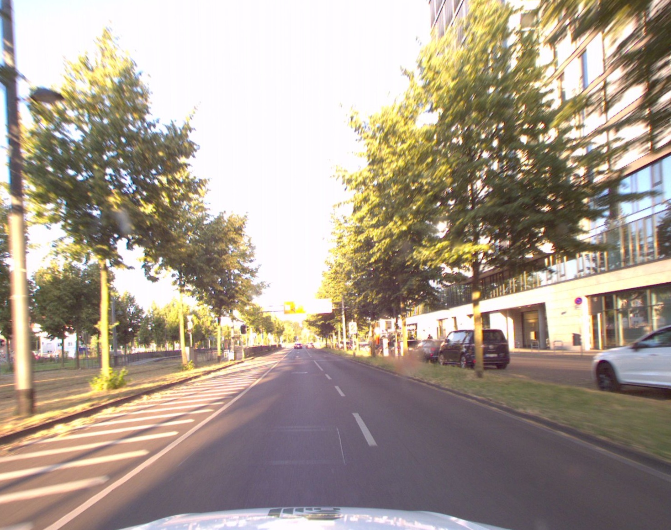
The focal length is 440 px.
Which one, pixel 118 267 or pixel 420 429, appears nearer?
pixel 420 429

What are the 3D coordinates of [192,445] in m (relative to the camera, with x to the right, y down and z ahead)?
(-2.11, 2.60, 6.05)

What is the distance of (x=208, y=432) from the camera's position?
23.0ft

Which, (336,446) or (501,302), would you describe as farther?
(501,302)

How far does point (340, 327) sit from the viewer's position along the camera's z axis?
210 feet

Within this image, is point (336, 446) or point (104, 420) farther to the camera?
point (104, 420)

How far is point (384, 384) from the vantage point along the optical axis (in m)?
14.8

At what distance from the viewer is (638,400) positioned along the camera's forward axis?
27.8ft

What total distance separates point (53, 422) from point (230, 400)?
14.0 feet

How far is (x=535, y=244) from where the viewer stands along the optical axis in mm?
12875

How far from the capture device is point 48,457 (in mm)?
5504

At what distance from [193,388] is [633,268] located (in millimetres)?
24639

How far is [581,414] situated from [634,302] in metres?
23.7

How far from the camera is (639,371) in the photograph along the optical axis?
10.2 m

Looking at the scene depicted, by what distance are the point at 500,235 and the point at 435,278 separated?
9.30 m

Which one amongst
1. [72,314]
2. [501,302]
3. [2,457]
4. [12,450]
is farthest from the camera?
[501,302]

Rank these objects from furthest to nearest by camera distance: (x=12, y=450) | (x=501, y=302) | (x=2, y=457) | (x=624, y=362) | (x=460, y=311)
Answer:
(x=460, y=311) → (x=501, y=302) → (x=624, y=362) → (x=12, y=450) → (x=2, y=457)

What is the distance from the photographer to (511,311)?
42.3 m

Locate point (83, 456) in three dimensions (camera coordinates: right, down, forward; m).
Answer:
(-3.48, 2.57, 5.50)

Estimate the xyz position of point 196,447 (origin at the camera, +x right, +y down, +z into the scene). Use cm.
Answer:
(-203, 258, 594)

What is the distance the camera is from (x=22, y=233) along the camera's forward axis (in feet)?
29.6

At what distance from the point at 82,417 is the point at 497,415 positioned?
8488 millimetres

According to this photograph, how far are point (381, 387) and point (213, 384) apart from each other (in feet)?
21.3
